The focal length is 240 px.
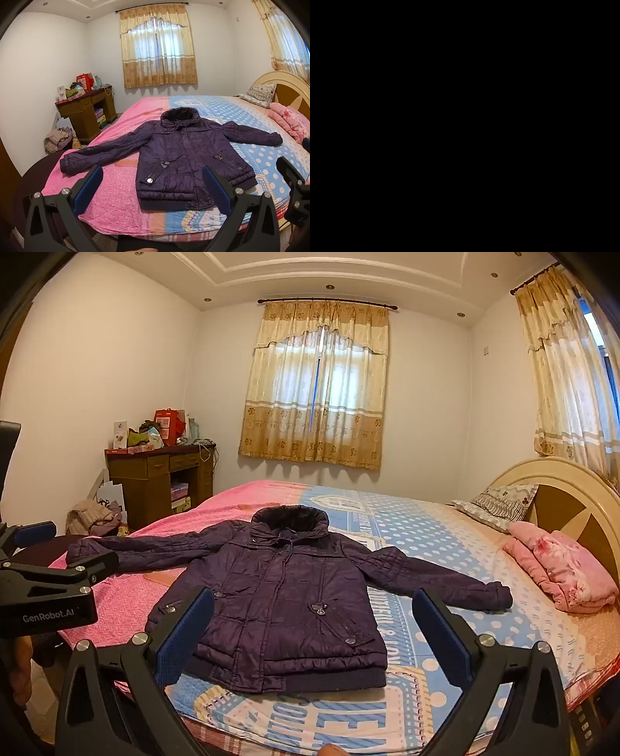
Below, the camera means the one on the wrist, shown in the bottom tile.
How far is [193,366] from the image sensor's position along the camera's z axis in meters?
2.107

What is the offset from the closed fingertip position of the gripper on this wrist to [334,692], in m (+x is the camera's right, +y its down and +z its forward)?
(0.029, 0.205, 0.140)

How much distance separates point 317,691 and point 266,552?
1.340ft

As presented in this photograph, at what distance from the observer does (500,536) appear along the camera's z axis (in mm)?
968

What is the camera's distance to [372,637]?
0.354m

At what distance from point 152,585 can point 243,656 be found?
10.70 inches

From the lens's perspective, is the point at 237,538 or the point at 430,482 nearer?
the point at 237,538

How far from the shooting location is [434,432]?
203.7cm

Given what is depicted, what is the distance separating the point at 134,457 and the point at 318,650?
1.794 meters

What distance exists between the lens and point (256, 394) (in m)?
2.115

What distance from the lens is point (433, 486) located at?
219.0 centimetres

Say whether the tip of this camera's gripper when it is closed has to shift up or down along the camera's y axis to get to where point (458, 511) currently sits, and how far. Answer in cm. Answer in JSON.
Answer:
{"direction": "up", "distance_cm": 8.5}

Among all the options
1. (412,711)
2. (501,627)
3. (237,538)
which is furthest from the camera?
(237,538)

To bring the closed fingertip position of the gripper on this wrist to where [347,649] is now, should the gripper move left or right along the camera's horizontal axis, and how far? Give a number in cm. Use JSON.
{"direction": "right", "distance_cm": 5.2}

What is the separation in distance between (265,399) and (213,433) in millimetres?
692

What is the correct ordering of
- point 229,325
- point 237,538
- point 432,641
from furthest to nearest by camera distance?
1. point 229,325
2. point 237,538
3. point 432,641

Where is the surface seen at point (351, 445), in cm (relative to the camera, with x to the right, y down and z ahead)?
(36.1, -68.2, 215.9)

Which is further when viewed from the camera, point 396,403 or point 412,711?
point 396,403

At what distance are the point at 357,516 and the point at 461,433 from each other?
72.03 inches

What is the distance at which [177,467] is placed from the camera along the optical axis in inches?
69.71

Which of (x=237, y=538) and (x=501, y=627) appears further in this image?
(x=237, y=538)

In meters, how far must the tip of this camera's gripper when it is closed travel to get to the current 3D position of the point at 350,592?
0.371

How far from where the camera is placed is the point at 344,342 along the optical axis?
185.6 centimetres

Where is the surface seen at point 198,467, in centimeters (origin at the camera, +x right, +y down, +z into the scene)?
(-111.7, -49.3, 210.6)

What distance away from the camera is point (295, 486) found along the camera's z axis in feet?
4.877

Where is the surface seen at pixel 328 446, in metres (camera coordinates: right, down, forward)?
(0.147, -0.670, 2.189)

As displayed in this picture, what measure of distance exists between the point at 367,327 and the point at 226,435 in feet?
6.079
